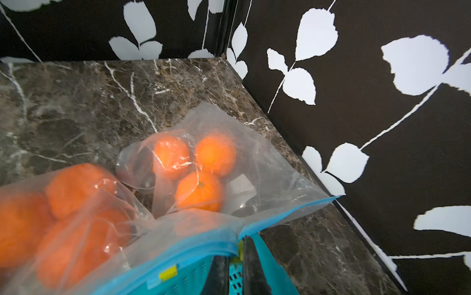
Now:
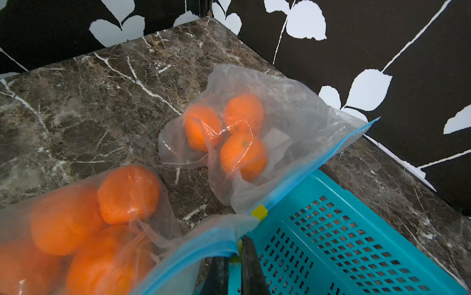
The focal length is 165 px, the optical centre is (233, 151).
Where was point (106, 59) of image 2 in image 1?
[112, 70]
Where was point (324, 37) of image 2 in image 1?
[313, 103]
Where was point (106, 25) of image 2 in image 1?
[125, 43]
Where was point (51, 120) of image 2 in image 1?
[35, 109]
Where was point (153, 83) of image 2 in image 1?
[146, 102]
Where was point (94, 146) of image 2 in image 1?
[62, 144]
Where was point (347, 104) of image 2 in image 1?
[327, 170]
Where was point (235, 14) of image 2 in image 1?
[243, 62]
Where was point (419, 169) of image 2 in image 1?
[391, 259]
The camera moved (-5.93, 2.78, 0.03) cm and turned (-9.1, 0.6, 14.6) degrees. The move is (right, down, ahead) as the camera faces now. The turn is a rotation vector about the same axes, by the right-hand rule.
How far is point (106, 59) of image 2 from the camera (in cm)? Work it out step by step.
Same point in image 1: (112, 70)
Lens distortion: small, but non-square pixels can throw off triangulation
Depth ≈ 37.7 cm
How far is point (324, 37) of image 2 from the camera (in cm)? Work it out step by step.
Same point in image 1: (313, 103)
Lens distortion: small, but non-square pixels can throw off triangulation
Depth ≈ 37.6 cm
